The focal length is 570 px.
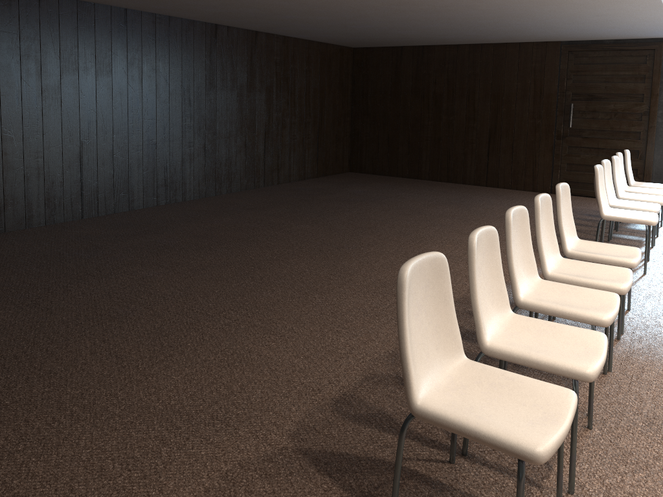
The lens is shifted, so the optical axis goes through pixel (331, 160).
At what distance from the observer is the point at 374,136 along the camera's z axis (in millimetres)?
11005

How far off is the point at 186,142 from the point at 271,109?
6.12ft

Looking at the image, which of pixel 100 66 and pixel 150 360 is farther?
pixel 100 66

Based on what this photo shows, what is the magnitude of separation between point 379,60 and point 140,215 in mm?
5736

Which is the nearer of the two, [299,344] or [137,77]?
[299,344]

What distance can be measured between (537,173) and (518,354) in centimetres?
763

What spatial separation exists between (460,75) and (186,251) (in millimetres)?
6352

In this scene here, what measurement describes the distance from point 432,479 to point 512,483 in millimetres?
308

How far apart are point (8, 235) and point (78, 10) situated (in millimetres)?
2528

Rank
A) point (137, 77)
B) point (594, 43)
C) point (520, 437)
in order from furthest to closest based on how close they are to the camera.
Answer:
point (594, 43), point (137, 77), point (520, 437)

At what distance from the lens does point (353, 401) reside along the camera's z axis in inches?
108

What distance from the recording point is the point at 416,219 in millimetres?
6975

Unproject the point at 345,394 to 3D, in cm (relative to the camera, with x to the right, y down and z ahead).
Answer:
(7, 115, 280)

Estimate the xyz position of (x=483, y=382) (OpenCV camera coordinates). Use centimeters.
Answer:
(54, 79, 202)

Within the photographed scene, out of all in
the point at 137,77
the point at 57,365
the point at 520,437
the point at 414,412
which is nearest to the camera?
the point at 520,437

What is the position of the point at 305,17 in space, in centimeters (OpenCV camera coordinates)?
(-32, -180, 712)

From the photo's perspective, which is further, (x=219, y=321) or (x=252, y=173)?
(x=252, y=173)

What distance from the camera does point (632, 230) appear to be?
22.0 feet

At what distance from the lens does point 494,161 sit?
974 cm

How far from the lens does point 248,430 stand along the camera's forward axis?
8.12ft

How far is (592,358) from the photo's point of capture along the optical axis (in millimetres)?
2224

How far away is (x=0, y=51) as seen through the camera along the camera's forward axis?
18.5 ft

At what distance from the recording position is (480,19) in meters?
6.89
